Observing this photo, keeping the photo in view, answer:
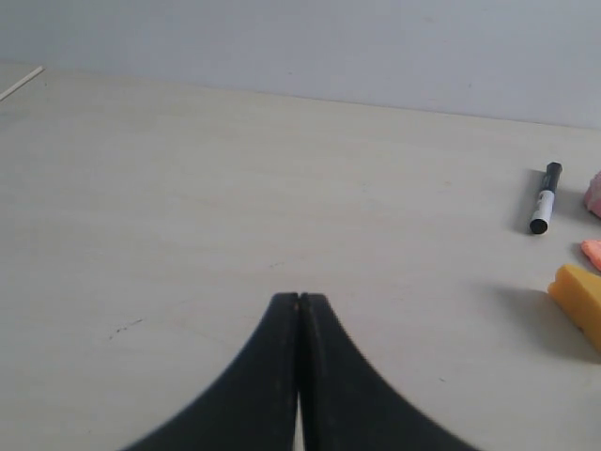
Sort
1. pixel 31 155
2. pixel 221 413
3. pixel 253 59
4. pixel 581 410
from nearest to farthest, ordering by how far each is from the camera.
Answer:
pixel 221 413, pixel 581 410, pixel 31 155, pixel 253 59

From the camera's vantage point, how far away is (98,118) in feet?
1.814

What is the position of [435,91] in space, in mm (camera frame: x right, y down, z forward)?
(193, -160, 656)

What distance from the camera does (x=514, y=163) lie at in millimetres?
565

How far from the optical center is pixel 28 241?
37.6 centimetres

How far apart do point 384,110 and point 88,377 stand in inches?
20.08

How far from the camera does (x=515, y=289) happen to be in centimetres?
38.3

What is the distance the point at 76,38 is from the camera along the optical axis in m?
0.636

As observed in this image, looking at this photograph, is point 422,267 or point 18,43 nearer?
point 422,267

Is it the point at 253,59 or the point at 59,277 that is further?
the point at 253,59

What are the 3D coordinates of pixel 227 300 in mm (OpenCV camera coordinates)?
(-53, 71, 344)

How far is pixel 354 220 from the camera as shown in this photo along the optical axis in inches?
17.30

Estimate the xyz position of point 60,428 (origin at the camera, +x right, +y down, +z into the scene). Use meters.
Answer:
(-0.132, 0.124, 0.258)

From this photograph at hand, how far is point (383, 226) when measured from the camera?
17.15 inches

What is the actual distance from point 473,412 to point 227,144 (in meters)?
0.369

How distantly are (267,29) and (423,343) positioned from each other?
457 millimetres

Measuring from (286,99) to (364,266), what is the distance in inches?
13.60

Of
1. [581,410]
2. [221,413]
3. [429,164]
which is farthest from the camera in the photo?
[429,164]

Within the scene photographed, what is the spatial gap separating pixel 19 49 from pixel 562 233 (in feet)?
2.351

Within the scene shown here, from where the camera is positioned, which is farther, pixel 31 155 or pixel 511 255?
pixel 31 155

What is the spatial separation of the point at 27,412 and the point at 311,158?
14.02 inches

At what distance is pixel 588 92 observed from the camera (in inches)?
25.46

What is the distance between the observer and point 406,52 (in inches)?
24.64
